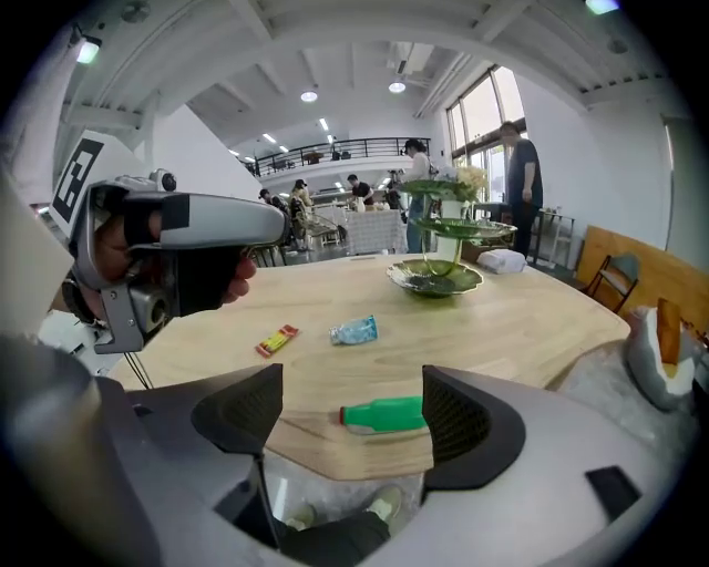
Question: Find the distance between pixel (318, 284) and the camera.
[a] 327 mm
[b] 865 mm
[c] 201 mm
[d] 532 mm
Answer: d

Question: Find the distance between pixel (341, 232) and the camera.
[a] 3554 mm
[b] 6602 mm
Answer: a

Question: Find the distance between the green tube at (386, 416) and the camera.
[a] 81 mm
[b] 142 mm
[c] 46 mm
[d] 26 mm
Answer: b

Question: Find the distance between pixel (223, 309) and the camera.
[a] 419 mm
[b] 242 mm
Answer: a

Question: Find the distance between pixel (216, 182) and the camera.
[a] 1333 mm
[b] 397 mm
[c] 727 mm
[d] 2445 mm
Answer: d

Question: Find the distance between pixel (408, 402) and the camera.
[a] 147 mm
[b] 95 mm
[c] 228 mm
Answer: a

